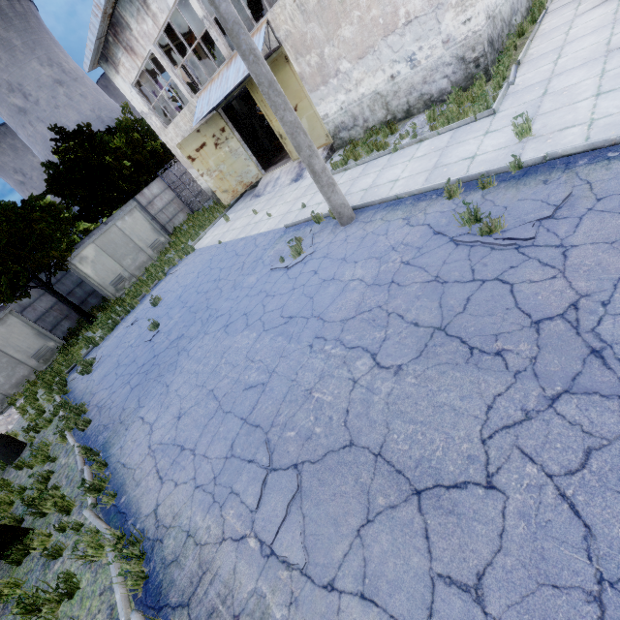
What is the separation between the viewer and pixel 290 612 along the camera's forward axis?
123 inches

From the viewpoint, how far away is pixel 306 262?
27.2 ft

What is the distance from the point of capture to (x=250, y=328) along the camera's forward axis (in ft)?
24.8

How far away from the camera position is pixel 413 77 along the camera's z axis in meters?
10.6

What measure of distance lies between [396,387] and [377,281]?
242 centimetres

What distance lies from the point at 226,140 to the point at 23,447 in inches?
636

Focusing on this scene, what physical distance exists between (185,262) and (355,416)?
1458 centimetres

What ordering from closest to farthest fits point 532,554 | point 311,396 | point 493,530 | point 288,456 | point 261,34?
point 532,554, point 493,530, point 288,456, point 311,396, point 261,34

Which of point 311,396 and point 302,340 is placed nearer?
point 311,396

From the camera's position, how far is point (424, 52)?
32.6 feet

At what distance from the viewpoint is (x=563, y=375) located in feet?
10.5

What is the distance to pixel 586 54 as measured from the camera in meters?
7.42

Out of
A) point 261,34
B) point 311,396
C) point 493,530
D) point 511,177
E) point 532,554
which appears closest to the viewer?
point 532,554

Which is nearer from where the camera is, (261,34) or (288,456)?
(288,456)

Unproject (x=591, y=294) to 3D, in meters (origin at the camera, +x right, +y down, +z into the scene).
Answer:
(3.26, -0.19, 3.59)

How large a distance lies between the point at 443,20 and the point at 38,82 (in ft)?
304

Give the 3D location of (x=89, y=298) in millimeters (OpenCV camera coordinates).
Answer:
(-15518, -784, 21828)

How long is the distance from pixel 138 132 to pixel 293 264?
82.6ft

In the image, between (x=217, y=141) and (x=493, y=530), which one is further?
(x=217, y=141)

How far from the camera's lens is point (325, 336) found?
5746mm

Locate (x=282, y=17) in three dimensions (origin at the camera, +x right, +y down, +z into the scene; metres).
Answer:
(-1.00, -10.61, 11.26)

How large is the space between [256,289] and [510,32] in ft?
40.4

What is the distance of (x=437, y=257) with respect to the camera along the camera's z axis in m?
5.51
